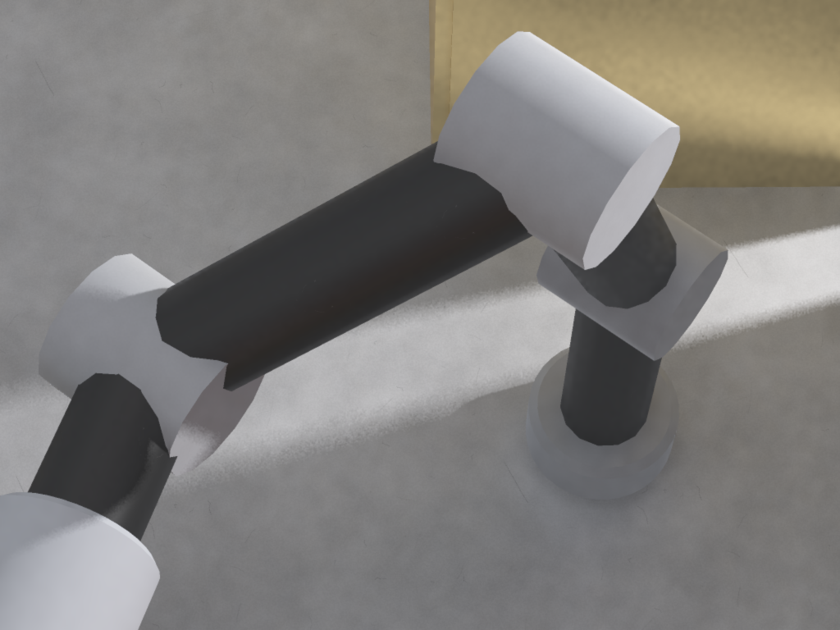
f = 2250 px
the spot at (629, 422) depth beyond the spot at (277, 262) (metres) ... 0.289
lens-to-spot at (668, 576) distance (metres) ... 1.065
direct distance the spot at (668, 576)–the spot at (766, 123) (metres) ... 0.226
